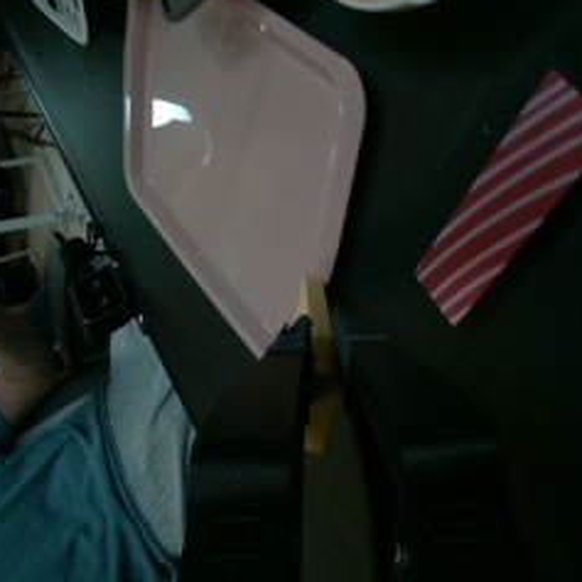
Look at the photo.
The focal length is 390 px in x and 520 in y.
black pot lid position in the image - No black pot lid visible.
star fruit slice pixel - Not in this picture.
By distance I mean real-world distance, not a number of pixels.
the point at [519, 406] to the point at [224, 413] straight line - 4.9 in.
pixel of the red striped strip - [514, 195]
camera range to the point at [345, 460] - 9.0 in.
